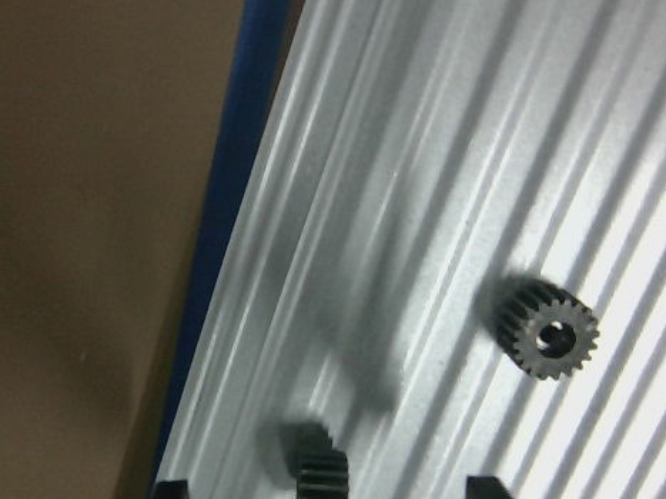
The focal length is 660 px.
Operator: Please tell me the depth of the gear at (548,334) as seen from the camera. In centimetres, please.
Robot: ~15.8 centimetres
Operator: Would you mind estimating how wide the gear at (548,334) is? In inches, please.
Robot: ~0.9 inches
